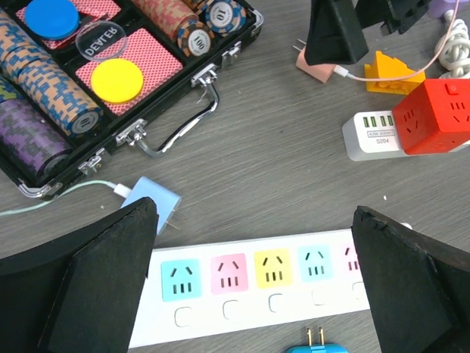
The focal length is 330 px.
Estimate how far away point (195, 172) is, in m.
0.346
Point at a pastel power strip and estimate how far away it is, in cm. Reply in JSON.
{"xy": [222, 288], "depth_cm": 29.3}
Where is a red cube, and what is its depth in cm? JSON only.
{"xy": [439, 114], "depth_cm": 31.3}
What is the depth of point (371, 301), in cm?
12.3
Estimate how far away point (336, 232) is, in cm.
32.7
